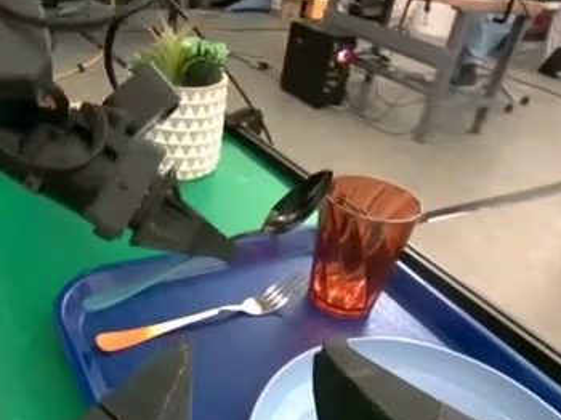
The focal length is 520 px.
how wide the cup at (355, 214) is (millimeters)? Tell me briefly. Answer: The cup at (355, 214) is approximately 75 millimeters in width.
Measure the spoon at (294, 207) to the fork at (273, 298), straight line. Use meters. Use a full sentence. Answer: The direct distance between the spoon at (294, 207) and the fork at (273, 298) works out to 0.142 meters.
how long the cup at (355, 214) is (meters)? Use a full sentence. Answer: The longest measurement of the cup at (355, 214) is around 0.134 meters.
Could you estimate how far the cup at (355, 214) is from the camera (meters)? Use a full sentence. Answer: The cup at (355, 214) appears at a camera distance of 0.440 meters.
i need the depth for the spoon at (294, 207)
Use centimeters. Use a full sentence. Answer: Seen from the camera, the spoon at (294, 207) lies at a depth of 39.1 centimeters.
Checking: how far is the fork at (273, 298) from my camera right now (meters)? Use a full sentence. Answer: Seen from the camera, the fork at (273, 298) lies at a depth of 0.512 meters.
